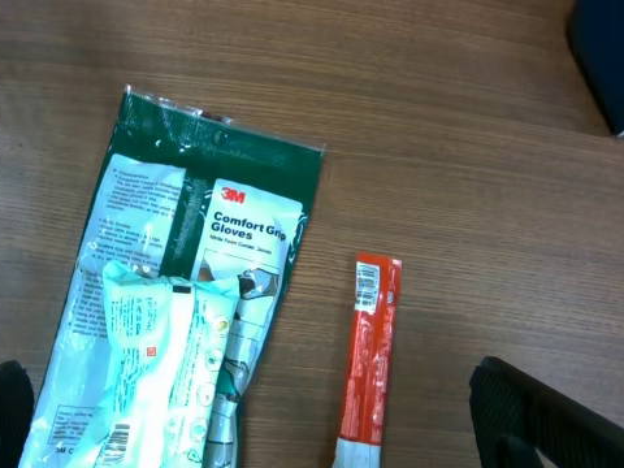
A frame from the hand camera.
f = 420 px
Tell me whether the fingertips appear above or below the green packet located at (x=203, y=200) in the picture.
below
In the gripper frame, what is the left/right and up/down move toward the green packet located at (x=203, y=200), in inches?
left by 1.2 inches, then down by 1.1 inches
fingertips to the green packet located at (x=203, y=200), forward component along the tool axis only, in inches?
7.2 inches
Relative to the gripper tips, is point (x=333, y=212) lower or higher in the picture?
higher
